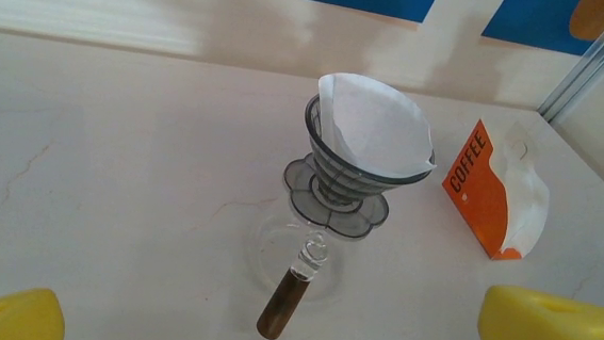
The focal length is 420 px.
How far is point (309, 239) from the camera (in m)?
0.338
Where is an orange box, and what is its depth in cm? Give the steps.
Location: (474, 188)
Edge pixels: (463, 148), (494, 259)
Size in pixels = √((494 − 463)² + (259 − 148)²) = 115 px
Actual size ≈ 14.5 cm
Distance = focal length × actual size / size in pixels = 420 × 14.5 / 115 = 53.0 cm
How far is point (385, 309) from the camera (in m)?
0.431
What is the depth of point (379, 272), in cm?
46.3
